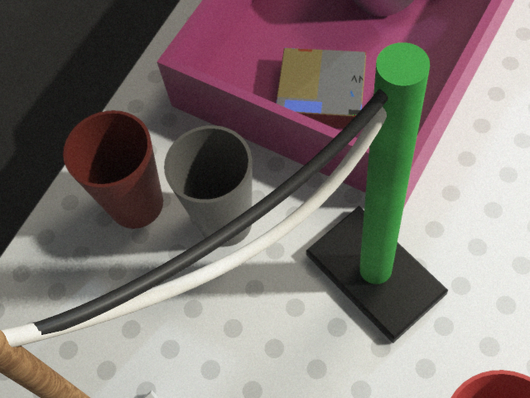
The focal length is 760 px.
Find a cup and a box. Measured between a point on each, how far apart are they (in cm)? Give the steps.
Cup: at (211, 176), depth ≈ 68.8 cm
Box: at (322, 84), depth ≈ 74.4 cm
Gap across the image ≈ 14.0 cm
Depth gap = 74.4 - 68.8 = 5.6 cm
Straight-line distance = sqrt(gap across the image^2 + depth gap^2) = sqrt(14.0^2 + 5.6^2) = 15.1 cm
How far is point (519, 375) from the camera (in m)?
0.55
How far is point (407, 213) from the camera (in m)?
0.70
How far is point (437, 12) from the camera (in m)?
0.80
